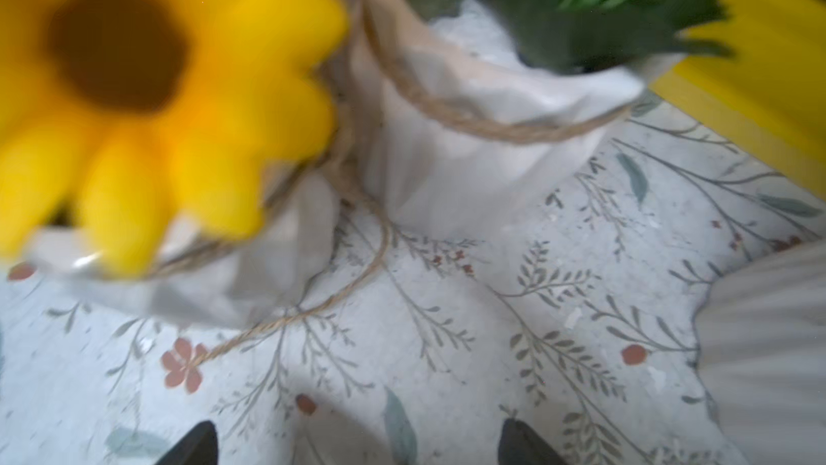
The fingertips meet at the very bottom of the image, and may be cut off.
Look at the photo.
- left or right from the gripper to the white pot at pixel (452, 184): Right.
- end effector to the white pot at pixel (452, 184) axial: 44 millimetres.
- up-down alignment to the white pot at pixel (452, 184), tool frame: 56 millimetres up.
